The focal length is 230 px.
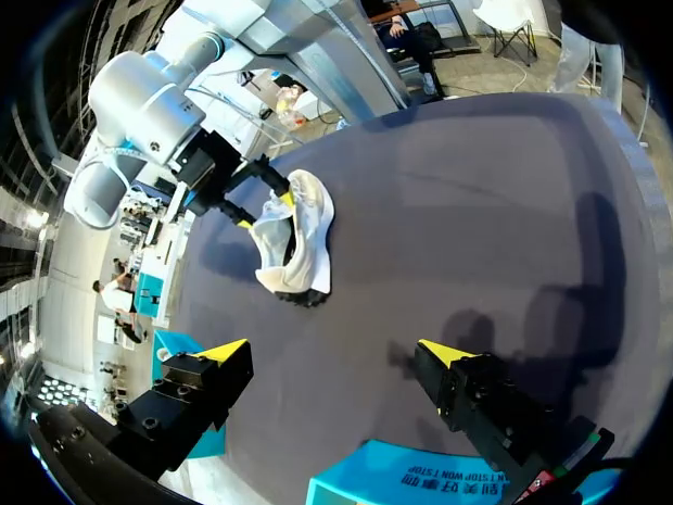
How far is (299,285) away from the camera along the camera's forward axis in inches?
14.03

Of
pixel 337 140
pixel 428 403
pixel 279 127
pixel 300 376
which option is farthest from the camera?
pixel 279 127

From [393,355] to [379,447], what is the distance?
14.5 centimetres

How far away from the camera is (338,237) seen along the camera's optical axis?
426 mm

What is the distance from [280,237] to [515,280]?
391mm

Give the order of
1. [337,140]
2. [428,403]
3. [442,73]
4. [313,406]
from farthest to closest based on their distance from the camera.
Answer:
1. [442,73]
2. [337,140]
3. [313,406]
4. [428,403]

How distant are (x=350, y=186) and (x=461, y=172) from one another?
8.71 inches

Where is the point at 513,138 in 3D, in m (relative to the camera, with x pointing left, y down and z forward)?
(-0.313, -0.203, 0.276)

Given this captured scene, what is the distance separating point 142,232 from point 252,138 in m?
4.445

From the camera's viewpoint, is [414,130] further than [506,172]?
Yes

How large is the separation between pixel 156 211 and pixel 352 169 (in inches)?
173.48

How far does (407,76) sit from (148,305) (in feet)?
9.041

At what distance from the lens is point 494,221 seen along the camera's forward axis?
272 mm

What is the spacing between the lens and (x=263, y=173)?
300 mm

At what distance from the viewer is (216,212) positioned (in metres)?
0.851

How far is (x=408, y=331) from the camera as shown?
29.6 centimetres

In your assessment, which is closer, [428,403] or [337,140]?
[428,403]

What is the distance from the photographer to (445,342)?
26.2 centimetres

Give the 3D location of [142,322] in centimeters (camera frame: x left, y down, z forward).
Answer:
(419.1, 147.8, 347.1)

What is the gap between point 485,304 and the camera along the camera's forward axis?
0.247 meters

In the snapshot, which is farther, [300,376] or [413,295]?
[300,376]

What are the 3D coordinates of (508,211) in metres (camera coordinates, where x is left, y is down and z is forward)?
(-0.250, -0.061, 0.261)

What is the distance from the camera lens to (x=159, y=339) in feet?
1.935
